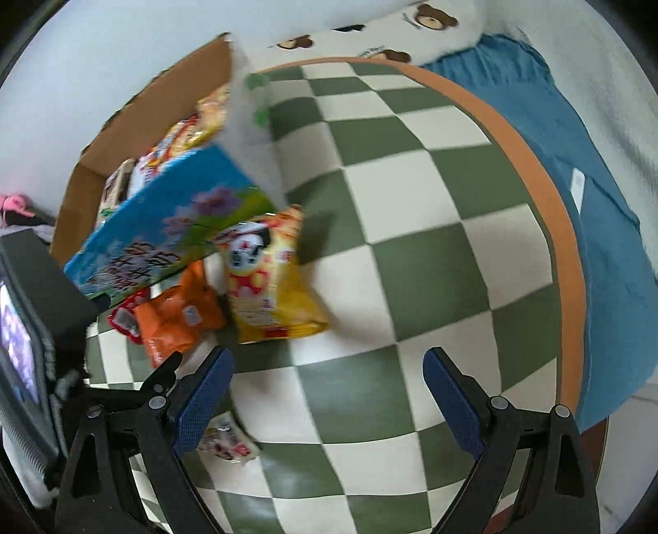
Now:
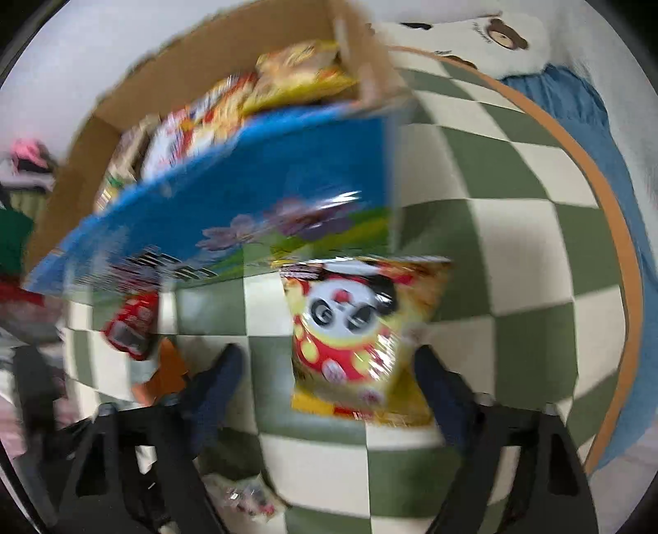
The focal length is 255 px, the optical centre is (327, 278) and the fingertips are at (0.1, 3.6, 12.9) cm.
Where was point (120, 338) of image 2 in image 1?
[121, 320]
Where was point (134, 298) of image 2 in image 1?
[132, 294]
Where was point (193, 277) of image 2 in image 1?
[168, 262]
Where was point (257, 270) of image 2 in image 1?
[207, 249]
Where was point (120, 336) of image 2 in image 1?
[121, 319]
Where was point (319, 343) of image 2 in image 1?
[235, 277]
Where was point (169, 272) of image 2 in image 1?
[151, 259]
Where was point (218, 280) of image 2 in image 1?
[185, 264]
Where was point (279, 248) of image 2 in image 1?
[212, 227]
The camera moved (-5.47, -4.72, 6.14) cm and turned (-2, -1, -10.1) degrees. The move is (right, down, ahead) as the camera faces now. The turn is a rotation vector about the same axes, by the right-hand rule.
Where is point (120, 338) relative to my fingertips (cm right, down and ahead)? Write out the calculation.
In image 1: (121, 320)
Lens distortion: too large to triangulate
Depth ~ 15.6 cm
Right of the camera ~ -17.5 cm
Down from the camera ~ 5.0 cm
Offset = (right, down, depth) - fingertips = (-17.5, 5.0, 15.6) - (0.1, 3.6, 12.9) = (-17.6, 1.4, 2.7) cm
Between the fingers? no
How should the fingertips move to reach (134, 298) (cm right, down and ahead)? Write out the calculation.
In image 1: (132, 294)
Lens distortion: too large to triangulate
Depth ~ 17.4 cm
Right of the camera ~ -16.9 cm
Down from the camera ~ 1.7 cm
Offset = (right, down, depth) - fingertips = (-16.9, 1.7, 17.4) - (0.1, 3.6, 12.9) = (-17.0, -1.9, 4.5) cm
Between the fingers? no
